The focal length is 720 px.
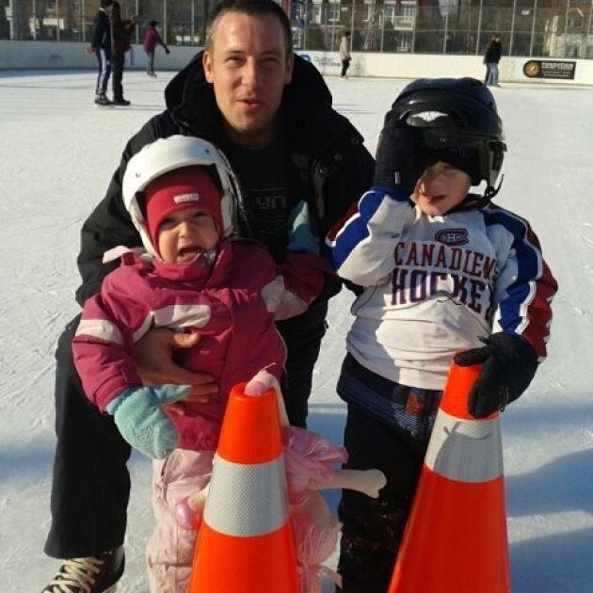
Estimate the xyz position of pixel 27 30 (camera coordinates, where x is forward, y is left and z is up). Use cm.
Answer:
(2694, 1011, 1000)

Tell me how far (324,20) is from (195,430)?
1286 inches

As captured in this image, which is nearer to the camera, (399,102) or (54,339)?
(399,102)

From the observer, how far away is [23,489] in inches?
79.3

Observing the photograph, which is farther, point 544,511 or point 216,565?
point 544,511

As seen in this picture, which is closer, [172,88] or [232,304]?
[232,304]

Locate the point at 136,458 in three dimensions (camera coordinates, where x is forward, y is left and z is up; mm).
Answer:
(2230, 500, -506)

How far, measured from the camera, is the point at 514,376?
146cm

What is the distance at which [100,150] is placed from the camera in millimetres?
7633

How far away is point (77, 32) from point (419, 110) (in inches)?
1203

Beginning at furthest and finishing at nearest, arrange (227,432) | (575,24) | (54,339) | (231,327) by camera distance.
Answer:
1. (575,24)
2. (54,339)
3. (231,327)
4. (227,432)

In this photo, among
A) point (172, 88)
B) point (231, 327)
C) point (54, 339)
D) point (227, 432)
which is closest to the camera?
point (227, 432)

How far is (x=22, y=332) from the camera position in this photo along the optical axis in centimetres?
305

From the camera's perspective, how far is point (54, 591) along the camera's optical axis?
1658 millimetres

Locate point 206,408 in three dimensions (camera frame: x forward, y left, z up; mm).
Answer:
(1574, 198, -245)

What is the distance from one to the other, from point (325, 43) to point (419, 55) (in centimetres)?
421

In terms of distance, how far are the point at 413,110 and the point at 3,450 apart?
1579 mm

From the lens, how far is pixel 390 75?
30.5 meters

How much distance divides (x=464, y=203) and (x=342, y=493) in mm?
842

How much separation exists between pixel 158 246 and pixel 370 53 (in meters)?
31.3

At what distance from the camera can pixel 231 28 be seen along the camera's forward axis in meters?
1.78

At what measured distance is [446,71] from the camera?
99.3 feet

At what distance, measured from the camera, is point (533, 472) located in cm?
221
